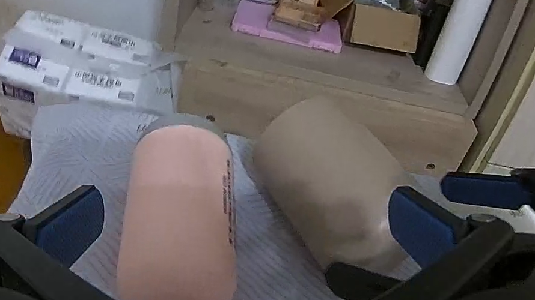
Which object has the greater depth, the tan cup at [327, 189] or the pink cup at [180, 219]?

tan cup

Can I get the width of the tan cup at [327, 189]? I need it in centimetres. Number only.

7.3

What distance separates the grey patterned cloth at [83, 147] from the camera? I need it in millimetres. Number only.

310

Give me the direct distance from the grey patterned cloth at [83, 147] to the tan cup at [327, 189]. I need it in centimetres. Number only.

17.7

